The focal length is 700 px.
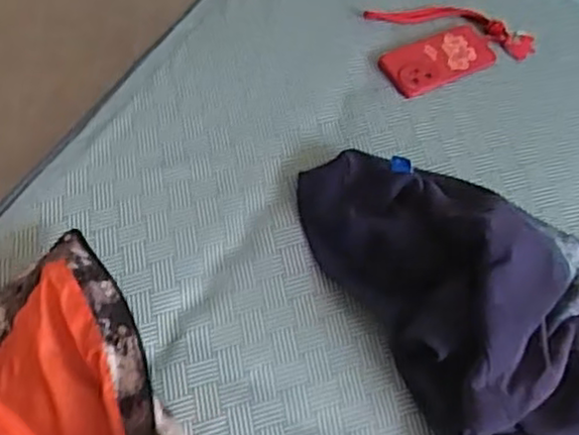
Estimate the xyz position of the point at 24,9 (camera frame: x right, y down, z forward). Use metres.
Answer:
(-0.621, -0.490, 1.561)

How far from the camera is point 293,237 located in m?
0.86

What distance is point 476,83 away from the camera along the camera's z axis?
102.7 cm

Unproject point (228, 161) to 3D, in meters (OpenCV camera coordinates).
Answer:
(-0.079, -0.072, 0.895)

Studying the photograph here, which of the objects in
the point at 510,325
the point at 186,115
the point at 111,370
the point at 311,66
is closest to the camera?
the point at 111,370

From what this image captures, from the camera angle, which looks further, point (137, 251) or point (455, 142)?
point (455, 142)

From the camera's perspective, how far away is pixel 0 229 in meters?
0.80

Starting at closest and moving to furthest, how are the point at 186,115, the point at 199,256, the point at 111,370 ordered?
the point at 111,370 < the point at 199,256 < the point at 186,115

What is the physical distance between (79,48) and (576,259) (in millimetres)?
1128

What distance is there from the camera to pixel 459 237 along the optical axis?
79.7 centimetres

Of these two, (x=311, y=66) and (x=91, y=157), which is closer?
(x=91, y=157)

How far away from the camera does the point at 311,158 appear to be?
0.92 metres

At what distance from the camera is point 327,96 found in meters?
0.99

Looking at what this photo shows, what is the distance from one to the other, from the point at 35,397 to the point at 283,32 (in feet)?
2.08

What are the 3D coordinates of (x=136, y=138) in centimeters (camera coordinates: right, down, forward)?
(-19.5, -10.0, 87.1)

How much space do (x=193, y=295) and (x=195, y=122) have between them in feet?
0.78

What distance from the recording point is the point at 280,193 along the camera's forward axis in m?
0.89

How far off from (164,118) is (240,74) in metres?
0.14

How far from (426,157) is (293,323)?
11.70 inches

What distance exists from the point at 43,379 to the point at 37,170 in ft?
0.96

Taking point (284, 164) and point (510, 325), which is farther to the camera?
point (284, 164)

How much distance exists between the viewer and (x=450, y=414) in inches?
29.87

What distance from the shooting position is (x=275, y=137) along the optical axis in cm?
93.7
